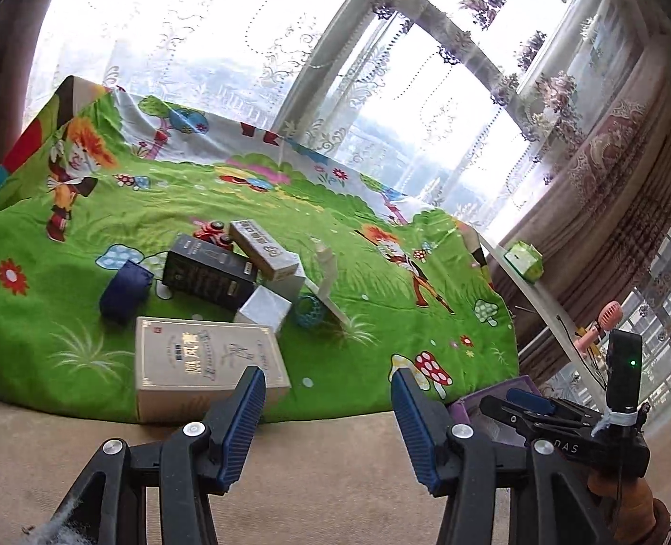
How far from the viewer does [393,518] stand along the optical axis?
116 millimetres

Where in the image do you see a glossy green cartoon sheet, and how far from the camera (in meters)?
[379, 329], 0.363 meters

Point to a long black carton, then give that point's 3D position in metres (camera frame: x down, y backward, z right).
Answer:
(205, 274), at (0.000, -0.235, -0.111)

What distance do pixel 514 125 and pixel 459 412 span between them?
92.3 cm

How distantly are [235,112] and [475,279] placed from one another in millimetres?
668

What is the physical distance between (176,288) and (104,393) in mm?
119

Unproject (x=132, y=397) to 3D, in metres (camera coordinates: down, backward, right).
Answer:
(0.082, -0.151, -0.138)

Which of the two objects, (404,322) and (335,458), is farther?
(404,322)

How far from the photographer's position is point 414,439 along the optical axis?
3.05 inches

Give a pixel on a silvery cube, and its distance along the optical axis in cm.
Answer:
(263,310), 22.9 cm

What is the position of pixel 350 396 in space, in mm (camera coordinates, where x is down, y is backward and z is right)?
(114, -254, 15)

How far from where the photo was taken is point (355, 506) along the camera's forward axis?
12.0 centimetres

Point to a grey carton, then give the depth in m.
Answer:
[263,250], 0.266 m

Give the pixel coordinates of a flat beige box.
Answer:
(203, 371)

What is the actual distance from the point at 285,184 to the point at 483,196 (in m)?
0.713

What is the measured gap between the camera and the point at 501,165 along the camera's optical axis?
2.761ft

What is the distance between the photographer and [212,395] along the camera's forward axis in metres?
0.145

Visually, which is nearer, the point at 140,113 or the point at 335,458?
the point at 335,458

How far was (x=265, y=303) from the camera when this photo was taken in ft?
0.774

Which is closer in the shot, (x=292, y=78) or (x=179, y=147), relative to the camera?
(x=179, y=147)

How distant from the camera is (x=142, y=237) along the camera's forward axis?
0.271 metres

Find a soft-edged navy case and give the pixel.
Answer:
(123,292)

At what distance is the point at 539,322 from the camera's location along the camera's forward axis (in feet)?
3.977
